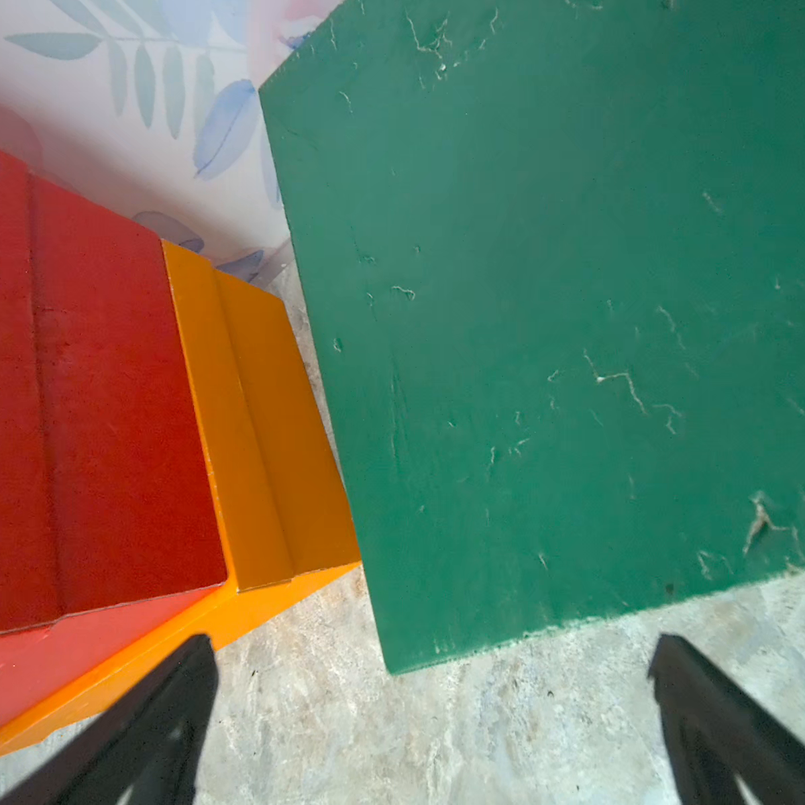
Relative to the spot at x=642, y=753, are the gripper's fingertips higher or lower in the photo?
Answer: Higher.
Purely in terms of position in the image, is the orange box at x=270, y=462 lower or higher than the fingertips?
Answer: Higher.
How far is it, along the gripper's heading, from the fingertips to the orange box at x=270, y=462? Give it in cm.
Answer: 19.6 cm.
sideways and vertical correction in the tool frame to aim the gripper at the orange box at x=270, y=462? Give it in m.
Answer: Left by 0.122 m and down by 0.084 m.
